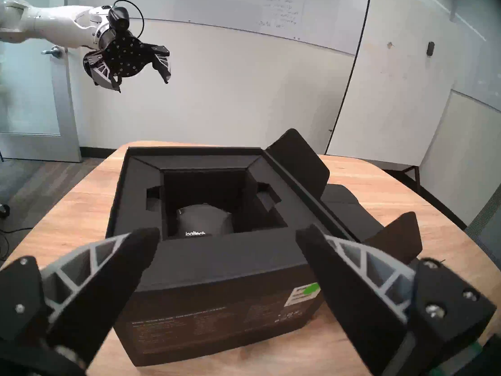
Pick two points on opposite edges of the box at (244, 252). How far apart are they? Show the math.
True size ≈ 26.2 cm
Opposite edges: (233, 147), (255, 341)
Size in pixels = sqrt((255 - 233)^2 + (341 - 147)^2) = 195 px
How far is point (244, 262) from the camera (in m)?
0.166
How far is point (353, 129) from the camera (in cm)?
183.5
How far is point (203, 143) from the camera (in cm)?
207.0
